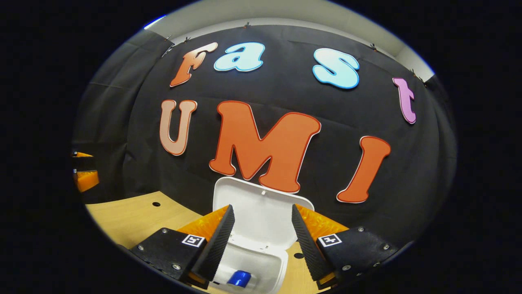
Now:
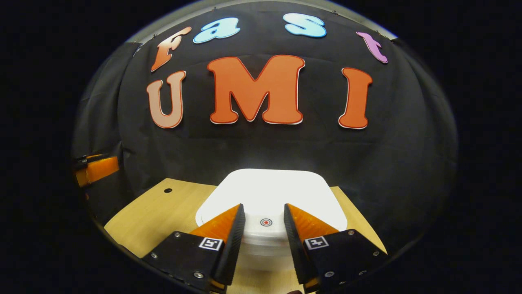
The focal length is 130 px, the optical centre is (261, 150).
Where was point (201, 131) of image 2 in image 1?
[199, 170]
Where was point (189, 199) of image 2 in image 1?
[173, 219]
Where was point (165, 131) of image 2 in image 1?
[168, 154]
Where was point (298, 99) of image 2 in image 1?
[300, 170]
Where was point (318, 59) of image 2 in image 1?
[338, 122]
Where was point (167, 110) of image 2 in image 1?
[173, 136]
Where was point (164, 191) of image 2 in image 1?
[153, 203]
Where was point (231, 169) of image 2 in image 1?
hidden
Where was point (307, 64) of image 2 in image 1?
[322, 130]
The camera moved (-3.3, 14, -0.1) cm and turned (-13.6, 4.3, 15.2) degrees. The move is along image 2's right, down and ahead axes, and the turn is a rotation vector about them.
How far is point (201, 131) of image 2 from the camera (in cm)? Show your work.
Same point in image 1: (199, 170)
Lens distortion: too large to triangulate
Depth by eye ≈ 50.6 cm
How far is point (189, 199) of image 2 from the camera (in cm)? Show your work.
Same point in image 1: (173, 219)
Lens distortion: too large to triangulate
Depth by eye ≈ 52.3 cm
